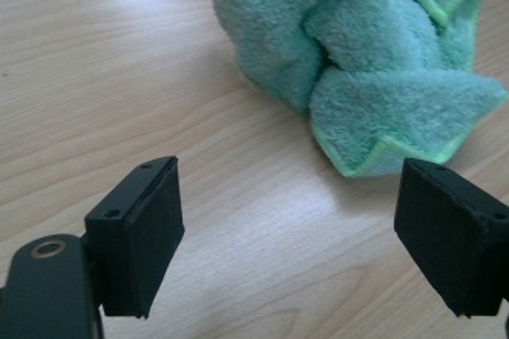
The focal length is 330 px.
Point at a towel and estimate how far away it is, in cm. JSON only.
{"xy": [371, 75], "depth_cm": 15.3}
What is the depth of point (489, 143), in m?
0.201
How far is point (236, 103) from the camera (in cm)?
20.4
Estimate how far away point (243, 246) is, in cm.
16.0
